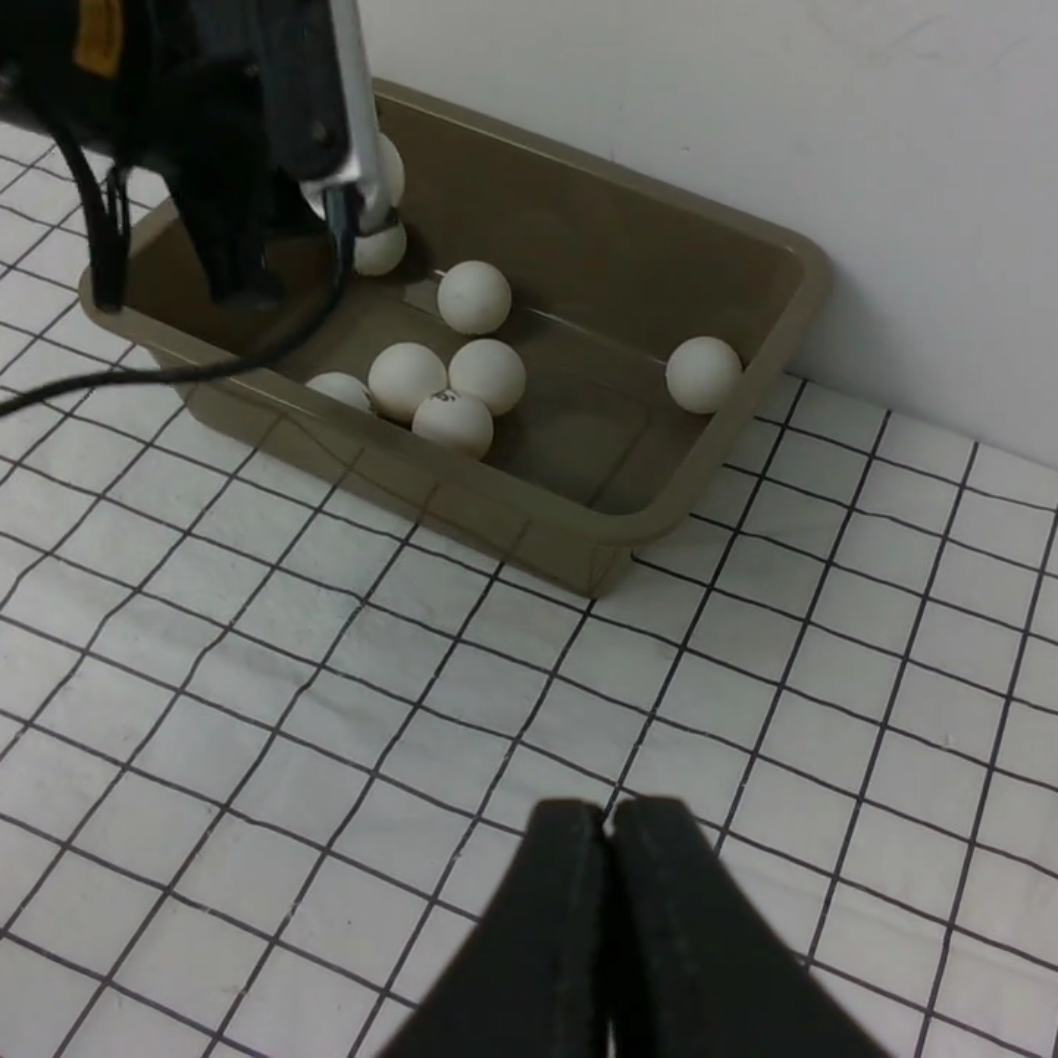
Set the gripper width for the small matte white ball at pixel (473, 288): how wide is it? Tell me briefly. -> Best guess: 0.039 m.
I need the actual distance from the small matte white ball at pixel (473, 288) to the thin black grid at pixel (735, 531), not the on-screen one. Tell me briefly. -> About 0.191 m, straight-line.
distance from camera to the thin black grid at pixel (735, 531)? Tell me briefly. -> The thin black grid at pixel (735, 531) sits about 0.659 m away.
